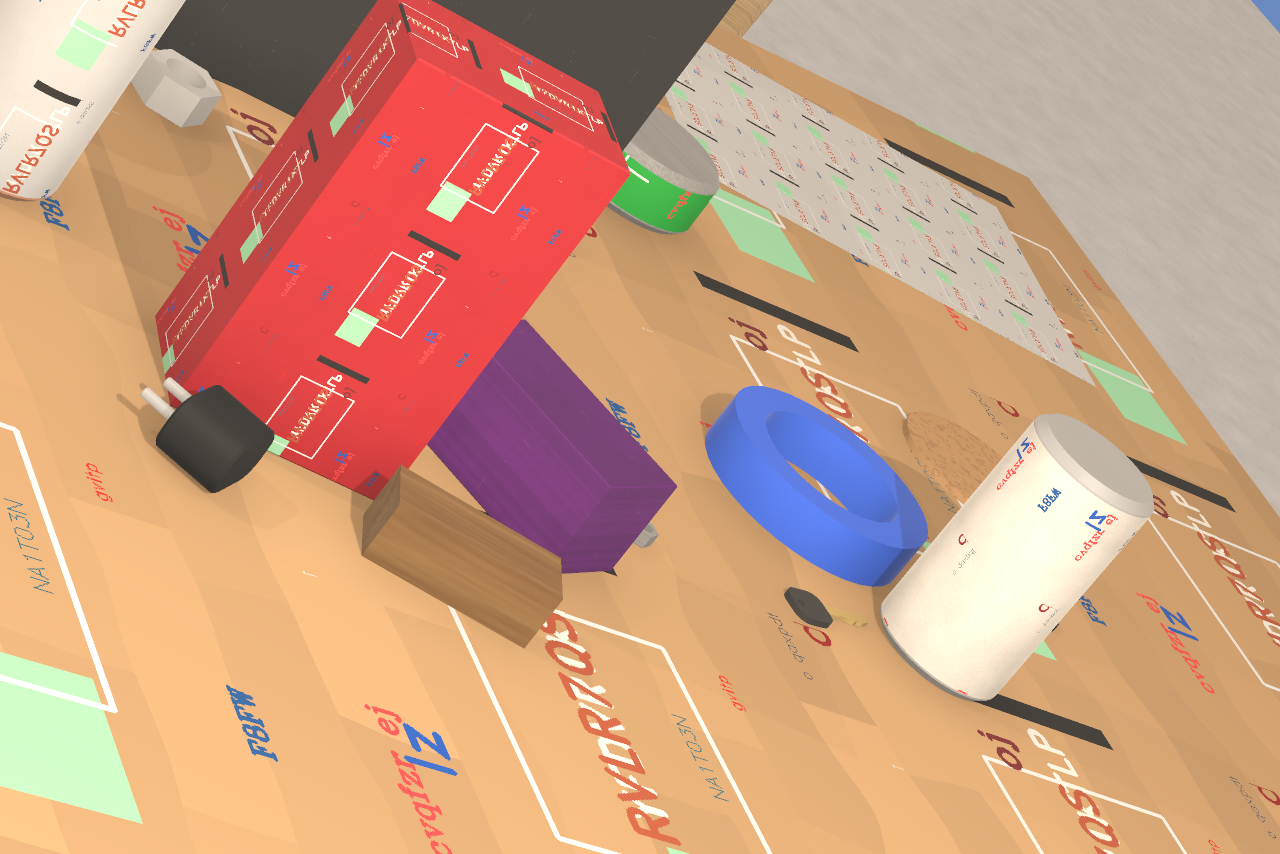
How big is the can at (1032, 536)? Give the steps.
Real span ~ 13.3 cm
Edges: (916, 671), (1112, 444)
Apparent span = sqrt((1112 - 916)**2 + (671 - 444)**2) = 300 px
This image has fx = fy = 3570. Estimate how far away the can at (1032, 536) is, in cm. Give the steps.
Distance = focal length * real span / apparent span = 3570 * 13.3 / 300 = 158.3 cm
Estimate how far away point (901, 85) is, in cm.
535.4
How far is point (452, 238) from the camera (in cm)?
133.0
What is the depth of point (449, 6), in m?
1.637
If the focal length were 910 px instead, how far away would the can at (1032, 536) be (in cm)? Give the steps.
Distance = focal length * real span / apparent span = 910 * 13.3 / 300 = 40.3 cm
